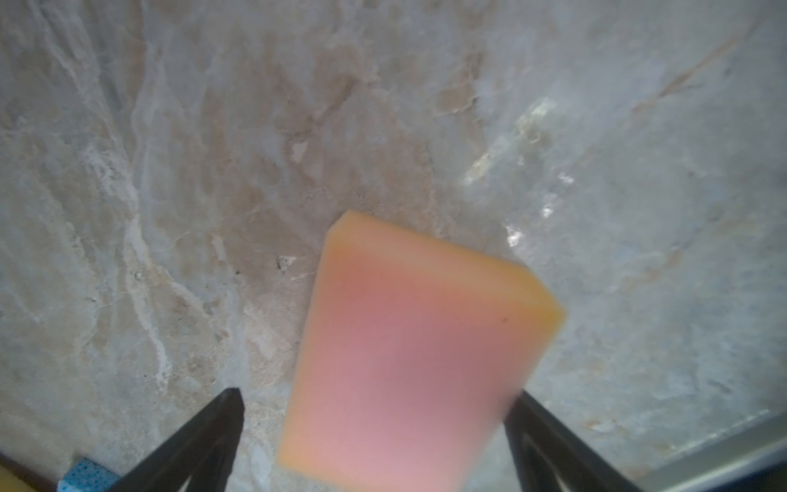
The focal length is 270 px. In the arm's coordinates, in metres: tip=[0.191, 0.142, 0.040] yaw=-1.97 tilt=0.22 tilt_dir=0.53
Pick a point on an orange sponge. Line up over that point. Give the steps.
Orange sponge: pixel (433, 323)
Where the gripper would land: (369, 402)
Error right in the image ≈ 0.019 m
Error up in the image ≈ 0.032 m
Image right, in the arm's axes = (cos(yaw), sin(yaw)) = (cos(-1.97), sin(-1.97)) = (-0.389, -0.921)
Image up, in the arm's axes = (-sin(yaw), cos(yaw)) = (0.921, -0.389)
Move = error right × image right + error up × image up = 0.019 × (-0.389, -0.921) + 0.032 × (0.921, -0.389) = (0.022, -0.030) m
Target = tip + move = (0.191, 0.142) + (0.022, -0.030) = (0.213, 0.112) m
Length of the move = √(0.022² + (-0.030)²) = 0.037 m
Lined up to begin with (within 0.02 m)? 0.037 ≥ 0.02, so no
